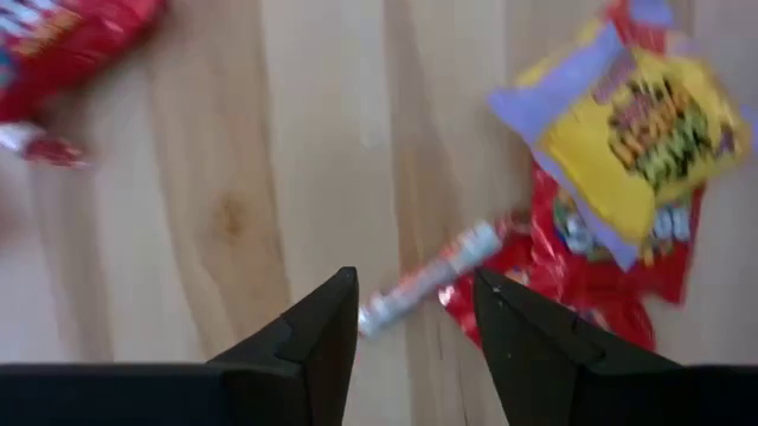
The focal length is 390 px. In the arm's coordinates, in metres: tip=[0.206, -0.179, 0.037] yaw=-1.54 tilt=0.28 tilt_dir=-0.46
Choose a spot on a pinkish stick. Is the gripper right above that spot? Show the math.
Pinkish stick: at (429, 281)
Going straight down, the gripper lands at: (394, 253)
Error right in the image ≈ 0.014 m
Error up in the image ≈ -0.011 m
Image right, in the arm's axes = (cos(yaw), sin(yaw)) = (cos(-1.54), sin(-1.54)) = (0.031, -1.000)
Image up, in the arm's axes = (-sin(yaw), cos(yaw)) = (1.000, 0.031)
Move = error right · image right + error up · image up = 0.014 · (0.031, -1.000) + (-0.011) · (1.000, 0.031) = (-0.011, -0.014) m
Target = tip + move = (0.206, -0.179) + (-0.011, -0.014) = (0.195, -0.193) m
Length of the move = √((-0.011)² + (-0.014)²) = 0.018 m
Lined up (within 0.02 m)? 0.018 < 0.02, so yes
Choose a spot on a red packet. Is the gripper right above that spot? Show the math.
Red packet: at (592, 278)
Going straight down, the gripper lands at: (394, 253)
Error right in the image ≈ 0.074 m
Error up in the image ≈ -0.009 m
Image right, in the arm's axes = (cos(yaw), sin(yaw)) = (cos(-1.54), sin(-1.54)) = (0.031, -1.000)
Image up, in the arm's axes = (-sin(yaw), cos(yaw)) = (1.000, 0.031)
Move = error right · image right + error up · image up = 0.074 · (0.031, -1.000) + (-0.009) · (1.000, 0.031) = (-0.007, -0.074) m
Target = tip + move = (0.206, -0.179) + (-0.007, -0.074) = (0.199, -0.253) m
Length of the move = √((-0.007)² + (-0.074)²) = 0.074 m
Lined up (within 0.02 m)? 0.074 ≥ 0.02, so no
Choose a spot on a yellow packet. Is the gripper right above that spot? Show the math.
Yellow packet: at (635, 130)
Going straight down, the gripper lands at: (394, 253)
Error right in the image ≈ 0.081 m
Error up in the image ≈ 0.046 m
Image right, in the arm's axes = (cos(yaw), sin(yaw)) = (cos(-1.54), sin(-1.54)) = (0.031, -1.000)
Image up, in the arm's axes = (-sin(yaw), cos(yaw)) = (1.000, 0.031)
Move = error right · image right + error up · image up = 0.081 · (0.031, -1.000) + 0.046 · (1.000, 0.031) = (0.049, -0.080) m
Target = tip + move = (0.206, -0.179) + (0.049, -0.080) = (0.255, -0.259) m
Length of the move = √(0.049² + (-0.080)²) = 0.094 m
Lined up (within 0.02 m)? 0.094 ≥ 0.02, so no
